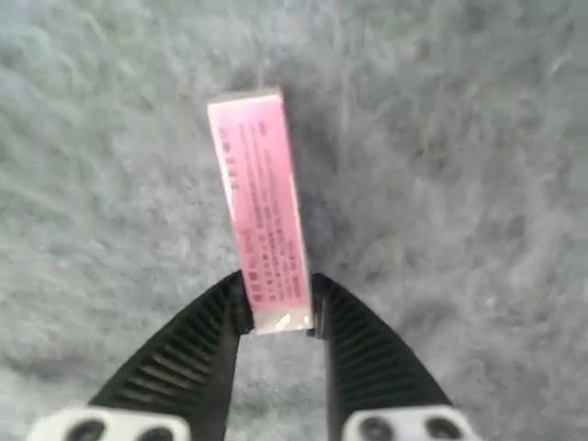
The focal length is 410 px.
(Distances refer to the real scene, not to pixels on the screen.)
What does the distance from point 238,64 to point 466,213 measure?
0.238 feet

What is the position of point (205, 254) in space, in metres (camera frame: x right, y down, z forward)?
(-0.029, 0.010, 0.123)

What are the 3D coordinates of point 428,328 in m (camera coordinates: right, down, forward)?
(0.040, 0.034, 0.132)

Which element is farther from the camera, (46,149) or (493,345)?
(493,345)

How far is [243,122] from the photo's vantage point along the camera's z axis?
9.2cm

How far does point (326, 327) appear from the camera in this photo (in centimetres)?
11.0

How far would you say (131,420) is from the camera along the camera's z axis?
71 millimetres

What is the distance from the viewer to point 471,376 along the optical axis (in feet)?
0.459

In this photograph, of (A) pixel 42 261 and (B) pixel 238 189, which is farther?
(A) pixel 42 261

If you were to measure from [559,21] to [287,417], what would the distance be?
0.145 m

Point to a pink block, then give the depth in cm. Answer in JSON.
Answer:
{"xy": [262, 193], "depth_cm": 10.0}

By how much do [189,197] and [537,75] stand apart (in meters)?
0.094

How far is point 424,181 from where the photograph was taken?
11.2cm

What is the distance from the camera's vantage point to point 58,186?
11.6cm

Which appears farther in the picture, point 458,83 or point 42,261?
point 42,261

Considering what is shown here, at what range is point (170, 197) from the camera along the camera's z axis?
11.6 cm

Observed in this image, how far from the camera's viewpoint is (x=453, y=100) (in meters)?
0.103

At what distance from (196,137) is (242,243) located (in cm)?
3.0
